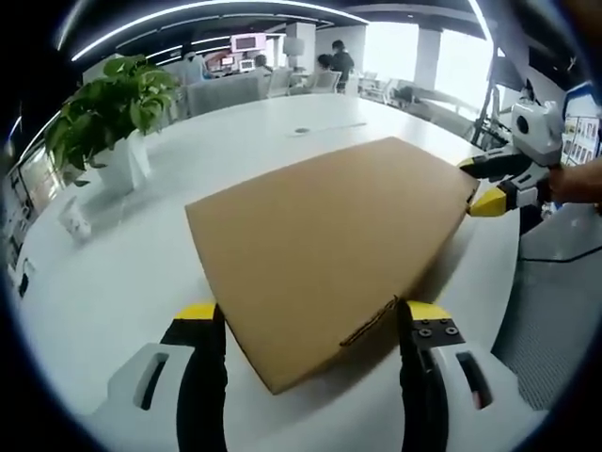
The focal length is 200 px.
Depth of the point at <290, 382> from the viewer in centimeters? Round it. about 7 centimetres
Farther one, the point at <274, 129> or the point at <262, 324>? the point at <274, 129>
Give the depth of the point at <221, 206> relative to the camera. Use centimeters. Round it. about 15 centimetres
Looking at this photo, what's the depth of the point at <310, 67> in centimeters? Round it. about 449 centimetres
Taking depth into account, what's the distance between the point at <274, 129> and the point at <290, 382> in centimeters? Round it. about 59 centimetres
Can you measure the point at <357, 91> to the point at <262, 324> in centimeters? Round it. about 471 centimetres
